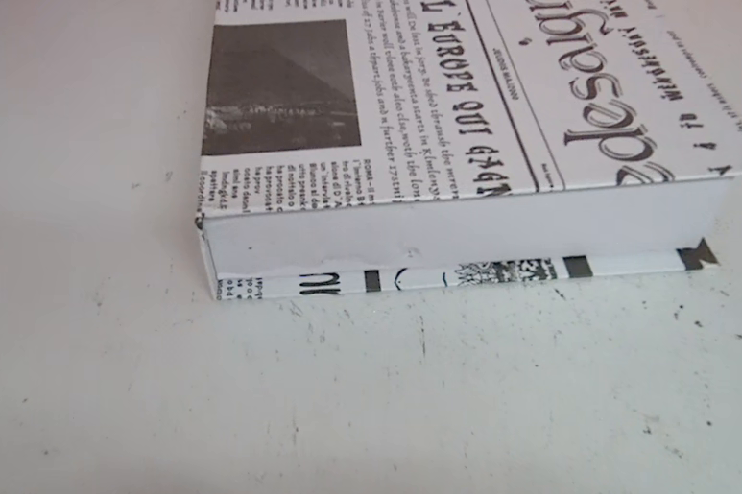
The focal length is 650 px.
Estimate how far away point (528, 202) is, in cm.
19.8
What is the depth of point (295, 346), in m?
0.21
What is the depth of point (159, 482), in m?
0.18
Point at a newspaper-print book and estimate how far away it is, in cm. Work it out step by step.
Pixel: (464, 105)
Opposite edges: (207, 88), (696, 60)
Span in the image = √((696 - 207)² + (88 - 60)²) = 490 px
Real span ≈ 17.8 cm
Distance from the camera = focal length × real span / span in the image = 650 × 17.8 / 490 = 23.6 cm
